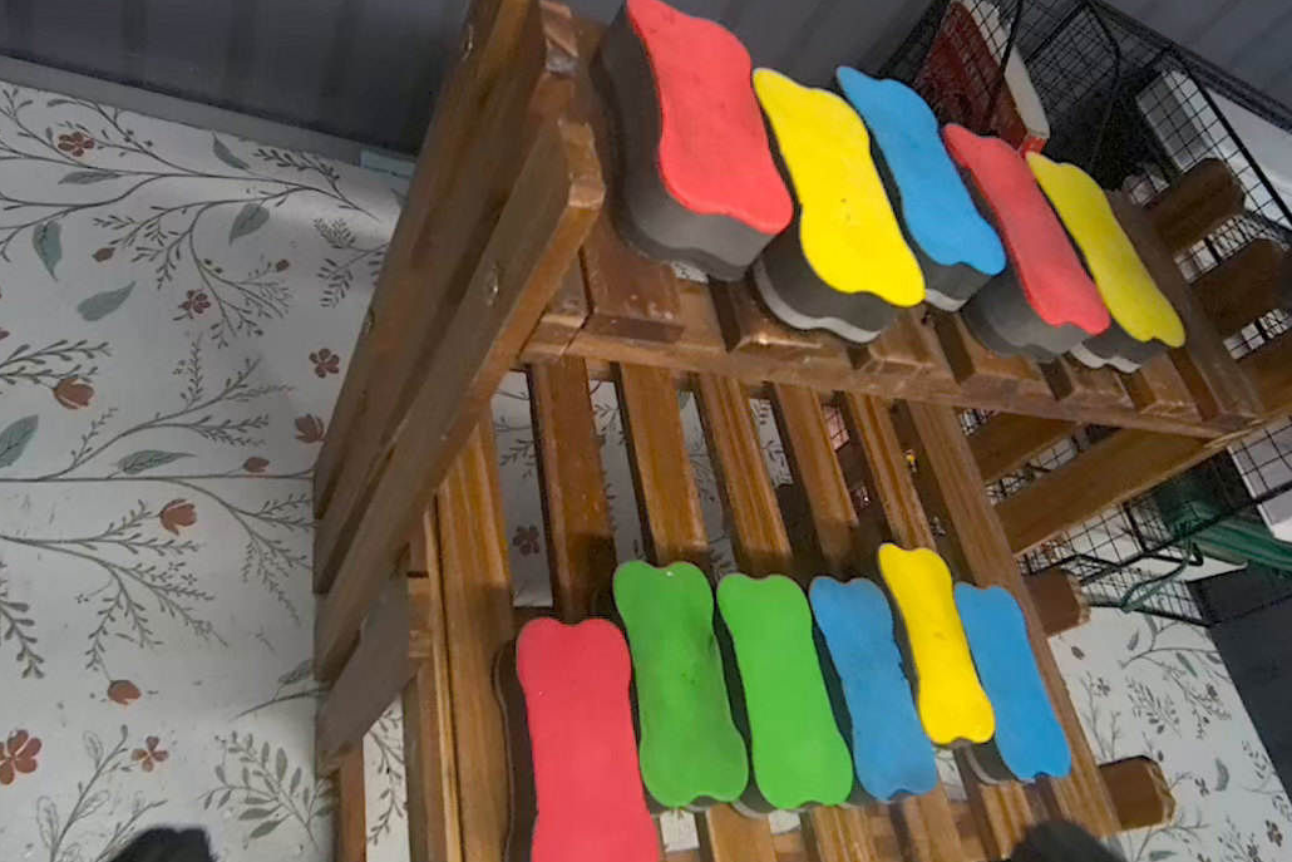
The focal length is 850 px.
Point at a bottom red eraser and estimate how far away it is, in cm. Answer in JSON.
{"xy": [595, 836], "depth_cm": 22.2}
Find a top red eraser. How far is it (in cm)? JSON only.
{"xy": [720, 172], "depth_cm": 18.7}
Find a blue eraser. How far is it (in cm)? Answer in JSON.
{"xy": [854, 611], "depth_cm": 30.1}
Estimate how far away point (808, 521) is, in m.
0.339
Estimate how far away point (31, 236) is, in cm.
41.9
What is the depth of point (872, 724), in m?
0.281
